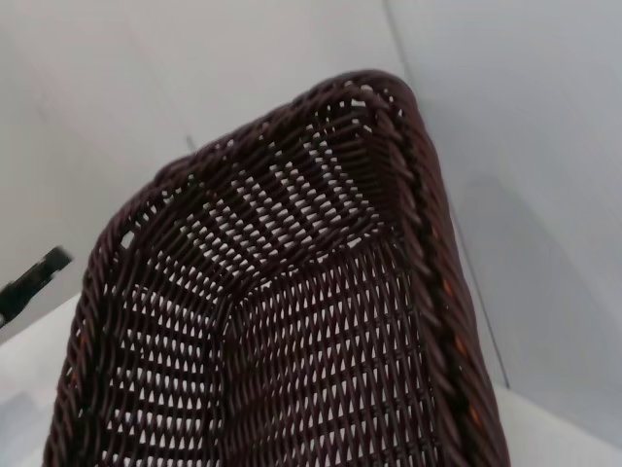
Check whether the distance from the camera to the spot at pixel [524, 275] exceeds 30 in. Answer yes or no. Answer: no
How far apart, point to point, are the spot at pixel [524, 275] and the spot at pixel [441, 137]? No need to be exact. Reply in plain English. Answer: ~4 in
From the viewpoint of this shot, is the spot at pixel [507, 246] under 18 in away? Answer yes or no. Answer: yes
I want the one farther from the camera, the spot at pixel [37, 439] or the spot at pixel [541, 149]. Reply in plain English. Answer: That's the spot at pixel [37, 439].
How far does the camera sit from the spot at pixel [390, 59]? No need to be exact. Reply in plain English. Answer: The camera is 13 in from the spot at pixel [390, 59].
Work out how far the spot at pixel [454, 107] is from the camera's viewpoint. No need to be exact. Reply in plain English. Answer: 12 in from the camera.
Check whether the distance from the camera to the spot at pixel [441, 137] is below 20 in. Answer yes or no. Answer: yes
